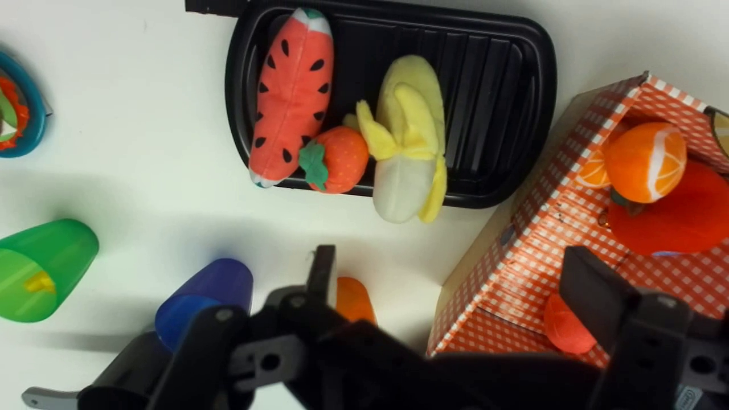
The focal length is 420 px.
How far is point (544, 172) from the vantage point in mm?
316

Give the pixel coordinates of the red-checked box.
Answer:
(484, 285)

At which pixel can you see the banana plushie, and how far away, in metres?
[410,136], 0.298 metres

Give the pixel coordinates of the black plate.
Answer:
(495, 113)

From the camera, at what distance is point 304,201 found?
402 mm

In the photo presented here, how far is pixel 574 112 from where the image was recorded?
1.066ft

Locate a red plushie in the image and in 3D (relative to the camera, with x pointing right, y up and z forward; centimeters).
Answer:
(342, 160), at (-1.7, 3.4, 30.6)

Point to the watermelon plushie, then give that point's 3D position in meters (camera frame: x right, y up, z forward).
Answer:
(293, 97), at (-0.053, 0.081, 0.309)

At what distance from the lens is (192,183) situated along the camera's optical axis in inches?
15.74

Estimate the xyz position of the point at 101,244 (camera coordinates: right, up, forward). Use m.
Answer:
(-0.274, -0.039, 0.434)

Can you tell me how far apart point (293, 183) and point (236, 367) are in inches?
10.97

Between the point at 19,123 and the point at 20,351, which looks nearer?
the point at 19,123

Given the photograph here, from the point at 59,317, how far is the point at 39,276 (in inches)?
4.01

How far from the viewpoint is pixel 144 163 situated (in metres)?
0.394

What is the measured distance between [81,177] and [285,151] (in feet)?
0.744

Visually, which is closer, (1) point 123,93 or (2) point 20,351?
(1) point 123,93

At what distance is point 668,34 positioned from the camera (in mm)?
327

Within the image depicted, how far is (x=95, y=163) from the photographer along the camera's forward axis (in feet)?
1.299

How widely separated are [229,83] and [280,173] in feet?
0.270

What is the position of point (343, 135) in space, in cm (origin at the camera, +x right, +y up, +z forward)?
(-1.7, 5.2, 30.9)

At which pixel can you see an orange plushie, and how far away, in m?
[647,163], 0.276 m

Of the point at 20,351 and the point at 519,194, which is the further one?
the point at 20,351

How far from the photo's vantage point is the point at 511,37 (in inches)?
12.30
